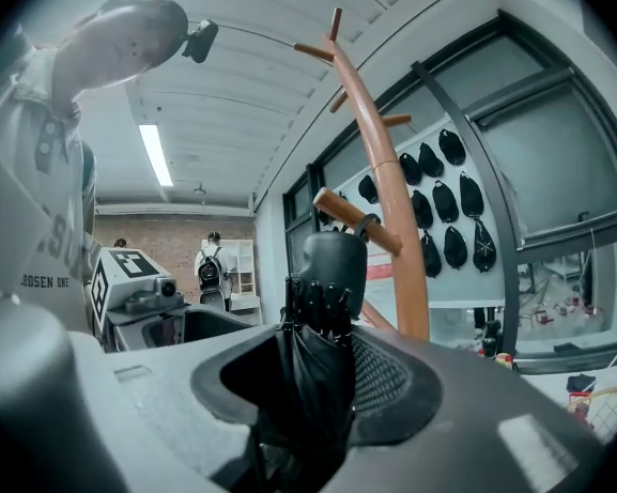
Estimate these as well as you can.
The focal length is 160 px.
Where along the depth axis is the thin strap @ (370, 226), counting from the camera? Depth: 0.134 meters.
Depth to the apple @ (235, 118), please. I can't see the apple here.
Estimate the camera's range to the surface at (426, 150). 0.821 meters or so.
